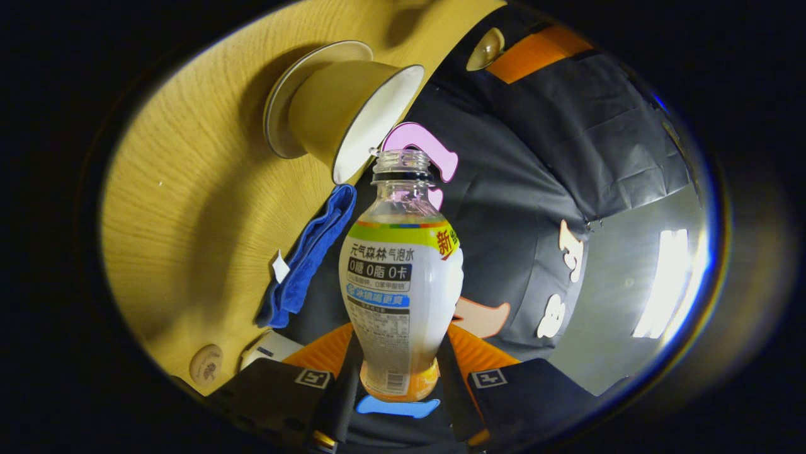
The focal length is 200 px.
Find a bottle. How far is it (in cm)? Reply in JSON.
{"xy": [401, 275], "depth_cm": 7.5}
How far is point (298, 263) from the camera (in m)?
0.37
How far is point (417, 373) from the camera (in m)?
0.10
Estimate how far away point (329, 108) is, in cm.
7.3
